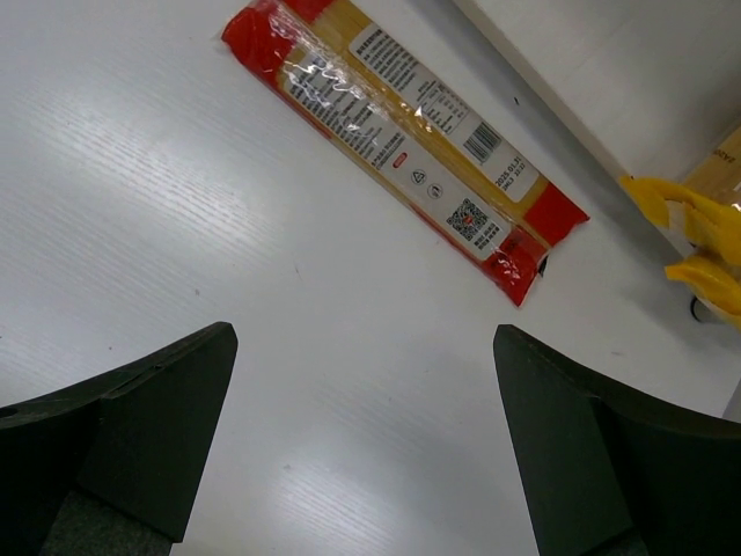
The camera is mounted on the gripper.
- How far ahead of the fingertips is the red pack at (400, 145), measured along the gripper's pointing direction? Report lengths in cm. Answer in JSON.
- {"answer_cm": 19.4}
